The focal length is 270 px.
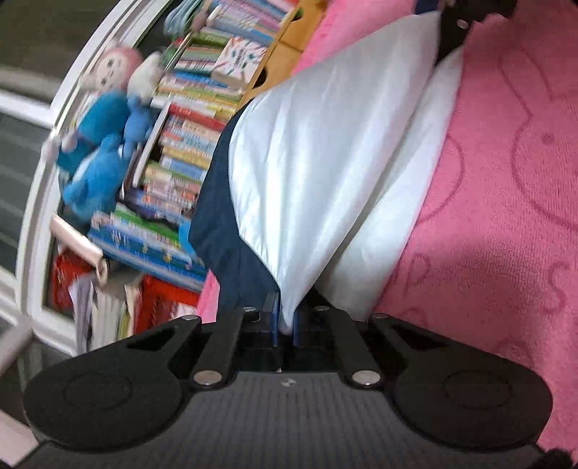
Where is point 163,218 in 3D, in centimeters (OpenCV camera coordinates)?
(-26.0, -3.4, 52.4)

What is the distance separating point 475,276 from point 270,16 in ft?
2.505

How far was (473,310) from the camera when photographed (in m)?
0.073

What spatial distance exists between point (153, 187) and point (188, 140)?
12.9 centimetres

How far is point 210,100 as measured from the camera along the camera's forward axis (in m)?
0.570

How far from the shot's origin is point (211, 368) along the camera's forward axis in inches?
2.43

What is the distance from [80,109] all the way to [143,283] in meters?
0.561

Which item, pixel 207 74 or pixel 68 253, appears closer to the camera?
pixel 68 253

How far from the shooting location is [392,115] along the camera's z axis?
0.401ft

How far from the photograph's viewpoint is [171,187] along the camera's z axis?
53.7cm

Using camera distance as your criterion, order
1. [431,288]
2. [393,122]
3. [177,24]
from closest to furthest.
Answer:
[431,288] < [393,122] < [177,24]

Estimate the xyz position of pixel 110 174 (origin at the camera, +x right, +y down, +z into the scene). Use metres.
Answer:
(-0.377, -0.126, 0.473)

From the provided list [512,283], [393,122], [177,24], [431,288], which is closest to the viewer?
[512,283]

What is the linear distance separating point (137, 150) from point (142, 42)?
17.26 inches

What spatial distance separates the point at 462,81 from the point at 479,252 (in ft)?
0.303

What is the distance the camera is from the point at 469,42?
99mm

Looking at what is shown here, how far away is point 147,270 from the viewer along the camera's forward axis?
19.31 inches

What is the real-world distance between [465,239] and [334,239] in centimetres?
6.4

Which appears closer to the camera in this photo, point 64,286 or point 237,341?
point 237,341

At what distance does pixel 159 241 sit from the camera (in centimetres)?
50.7

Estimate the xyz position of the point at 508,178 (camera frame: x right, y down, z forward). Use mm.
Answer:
(81, -20, 73)

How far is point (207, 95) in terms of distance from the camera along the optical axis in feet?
1.855

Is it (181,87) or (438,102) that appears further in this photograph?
(181,87)
